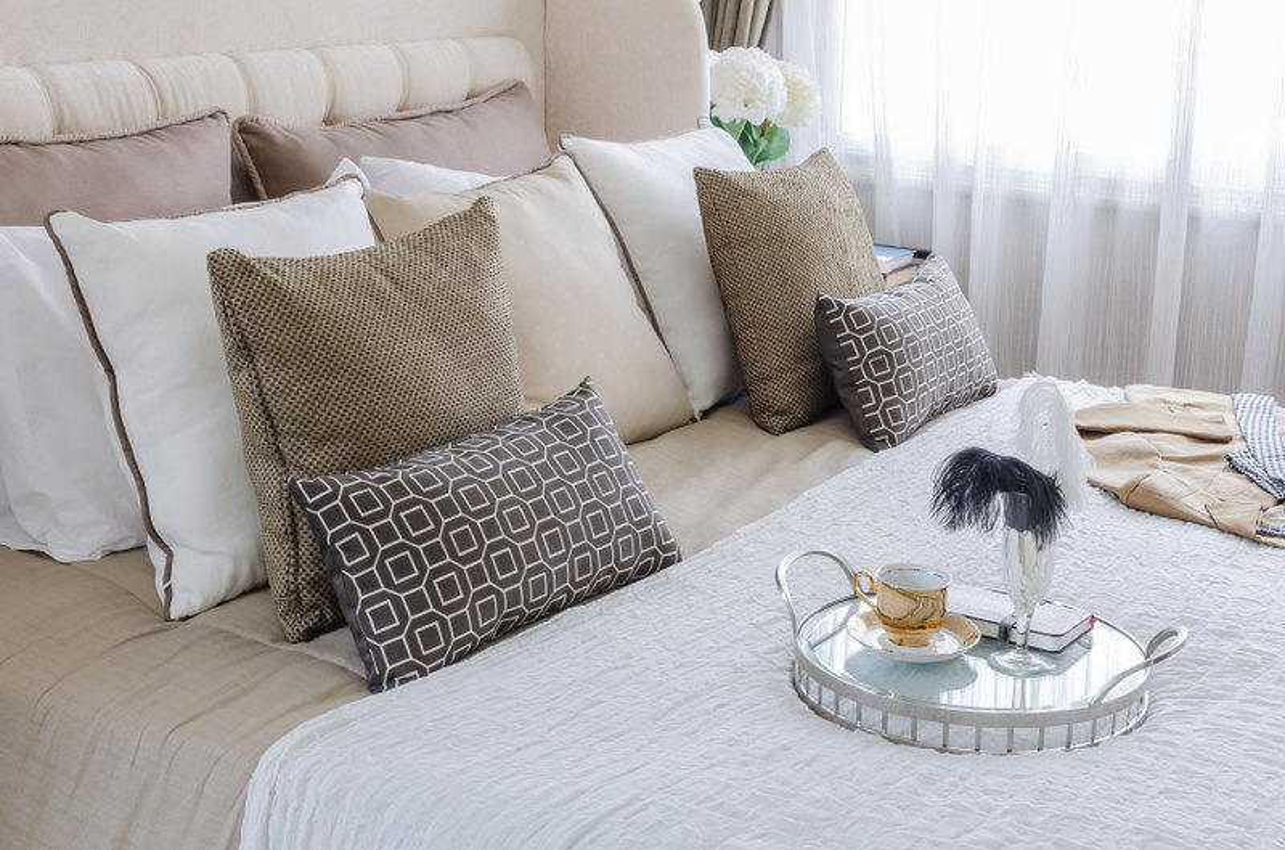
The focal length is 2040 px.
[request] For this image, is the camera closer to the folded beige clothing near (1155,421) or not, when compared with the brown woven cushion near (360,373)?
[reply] No.
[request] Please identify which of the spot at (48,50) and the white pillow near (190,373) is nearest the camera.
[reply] Between the spot at (48,50) and the white pillow near (190,373), the one that comes first in depth is the white pillow near (190,373).
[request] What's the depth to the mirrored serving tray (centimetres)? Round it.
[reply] The mirrored serving tray sits 209 cm from the camera.
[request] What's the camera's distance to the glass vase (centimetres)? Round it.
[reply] The photo places the glass vase at a depth of 213 cm.
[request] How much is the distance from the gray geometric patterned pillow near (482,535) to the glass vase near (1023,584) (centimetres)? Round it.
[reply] Taking depth into account, the gray geometric patterned pillow near (482,535) and the glass vase near (1023,584) are 58 cm apart.
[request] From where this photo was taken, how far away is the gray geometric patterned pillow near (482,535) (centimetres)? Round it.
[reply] From where the picture was taken, the gray geometric patterned pillow near (482,535) is about 222 cm away.
